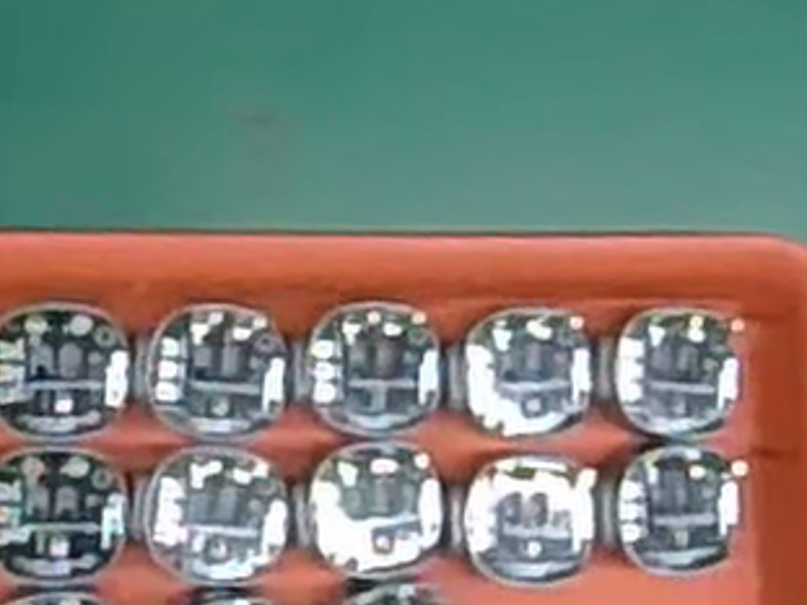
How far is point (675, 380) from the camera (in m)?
0.36
